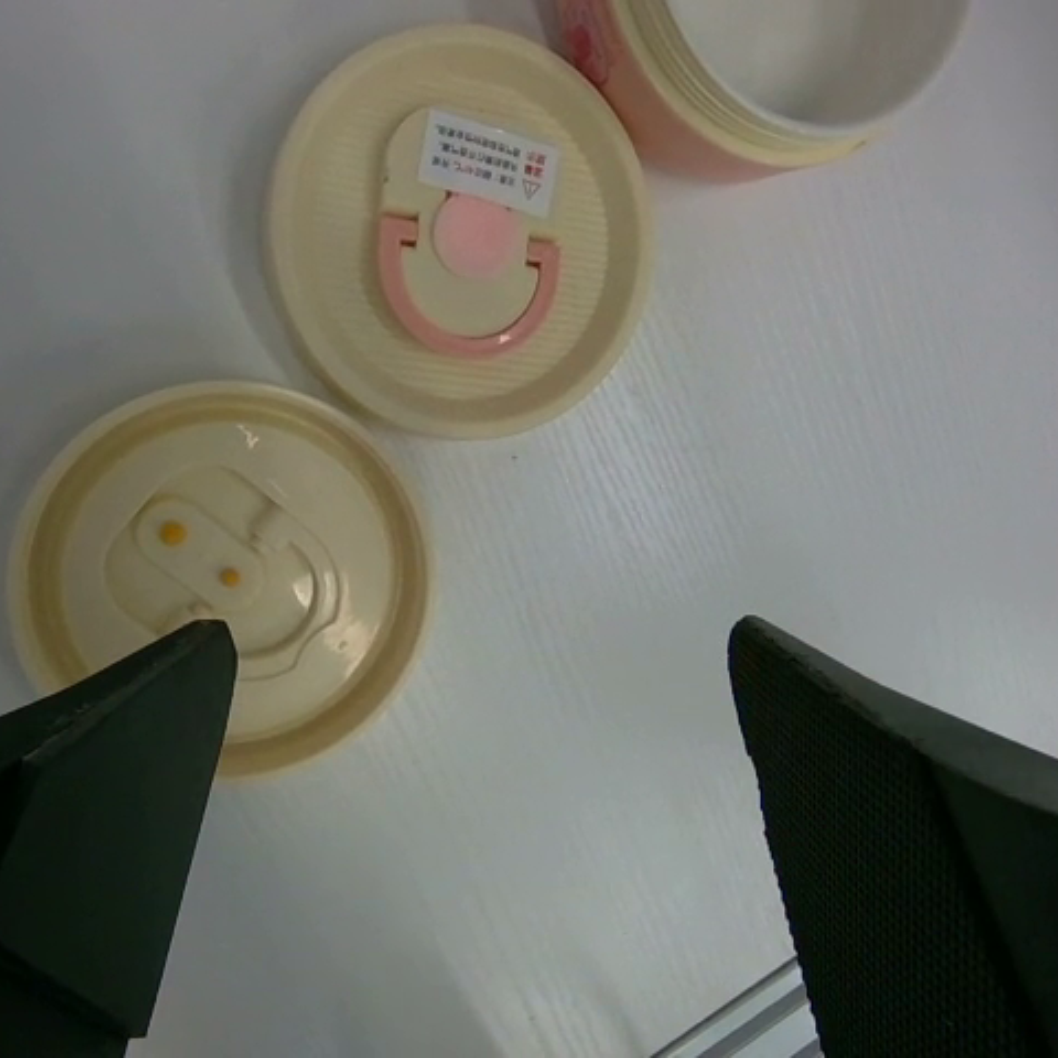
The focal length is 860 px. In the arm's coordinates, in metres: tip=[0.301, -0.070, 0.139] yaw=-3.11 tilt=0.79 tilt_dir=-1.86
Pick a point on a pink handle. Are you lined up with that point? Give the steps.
Pink handle: at (400, 232)
Going straight down, the gripper lands at: (363, 548)
Gap right in the image ≈ 0.010 m
Gap up in the image ≈ 0.091 m
Image right, in the arm's axes = (cos(yaw), sin(yaw)) = (cos(-3.11), sin(-3.11)) = (-1.000, -0.032)
Image up, in the arm's axes = (-sin(yaw), cos(yaw)) = (0.032, -1.000)
Move = gap right × image right + gap up × image up = 0.010 × (-1.000, -0.032) + 0.091 × (0.032, -1.000) = (-0.007, -0.091) m
Target = tip + move = (0.301, -0.070) + (-0.007, -0.091) = (0.294, -0.161) m
Distance to move = √((-0.007)² + (-0.091)²) = 0.091 m
Lined up (within 0.02 m)? 0.091 ≥ 0.02, so no
